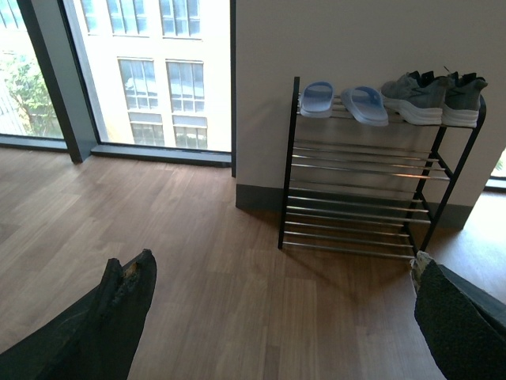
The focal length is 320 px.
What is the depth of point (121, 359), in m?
0.080
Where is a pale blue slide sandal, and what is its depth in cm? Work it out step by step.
Pixel: (362, 100)
Opposite edges: (350, 113), (382, 101)
Size in pixels = √((382 − 350)² + (113 − 101)²) = 34 px
Real size ≈ 9.1 cm
Distance = focal length × real size ÷ size in pixels = 320 × 9.1 ÷ 34 = 85.6 cm
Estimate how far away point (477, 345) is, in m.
0.074
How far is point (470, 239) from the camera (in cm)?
113.1
